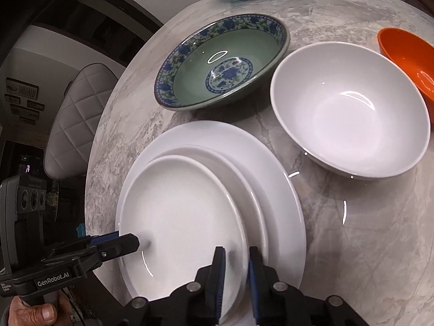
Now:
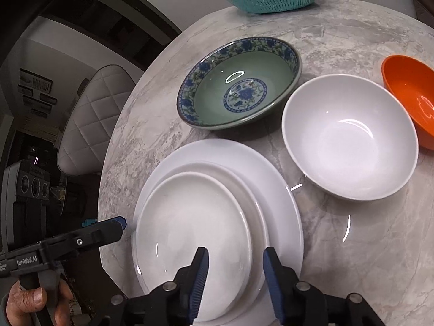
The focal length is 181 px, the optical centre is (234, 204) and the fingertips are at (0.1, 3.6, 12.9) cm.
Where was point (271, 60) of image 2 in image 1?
[256, 37]
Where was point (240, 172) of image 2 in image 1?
[228, 155]
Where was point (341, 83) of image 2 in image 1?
[336, 51]
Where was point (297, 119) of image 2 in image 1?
[288, 89]
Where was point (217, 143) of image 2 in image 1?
[200, 125]
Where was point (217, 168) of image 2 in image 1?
[201, 151]
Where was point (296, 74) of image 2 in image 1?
[283, 45]
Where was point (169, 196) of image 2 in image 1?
[149, 189]
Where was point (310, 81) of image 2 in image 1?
[300, 49]
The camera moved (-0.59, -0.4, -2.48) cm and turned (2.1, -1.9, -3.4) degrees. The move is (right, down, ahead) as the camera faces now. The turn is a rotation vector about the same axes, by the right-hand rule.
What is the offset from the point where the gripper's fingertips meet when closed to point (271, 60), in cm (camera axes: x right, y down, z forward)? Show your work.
Match in image 1: (256, 37)
Lens distortion: too large to triangulate
Depth by eye ≈ 16.9 cm
Right of the camera ≈ 4.6 cm
Down from the camera ≈ -17.8 cm
From the fingertips = (right, down, depth) - fingertips = (4.6, -17.8, 16.9) - (0.1, 3.6, 12.9) = (4.5, -21.4, 4.0) cm
Between the fingers? no
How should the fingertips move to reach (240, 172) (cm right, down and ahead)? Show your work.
Match in image 1: (228, 155)
Lens distortion: small
With the camera's turn undone = (228, 155) rotated by (-2.1, 1.9, 3.4) degrees = (237, 162)
Shift in y = 162 - 172 = -10 px
Pixels from centre = 162 - 204 = -42 px
Depth = (focal length × move down - pixels from centre × move ahead) / shift = (181 × (-0.4) - (-42) × (-2.48)) / (-10) = (-72.4 - 104.16) / (-10) = -176.56 / (-10) = 17.7 cm
Right of the camera = (x - centre x) × depth / focal length = (240 - 234) × 17.7 / 181 = 0.6 cm
Down from the camera = (y - centre y) × depth / focal length = (172 - 204) × 17.7 / 181 = -3.1 cm
From the fingertips = (right, down, depth) - fingertips = (0.6, -3.1, 17.7) - (0.1, 3.6, 12.9) = (0.5, -6.7, 4.8) cm
Between the fingers? no
